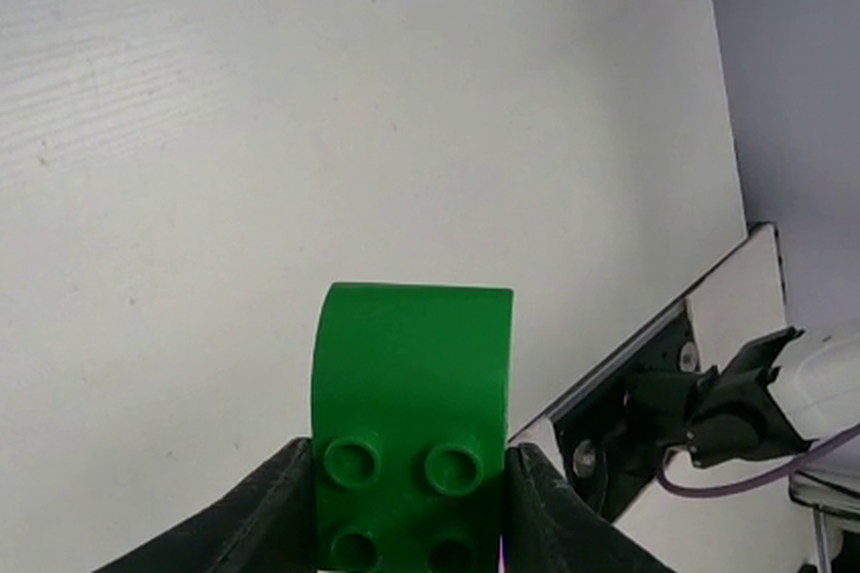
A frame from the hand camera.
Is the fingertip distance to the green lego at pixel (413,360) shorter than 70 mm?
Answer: yes
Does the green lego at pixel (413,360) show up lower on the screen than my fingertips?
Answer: no
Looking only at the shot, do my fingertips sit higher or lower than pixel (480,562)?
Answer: higher
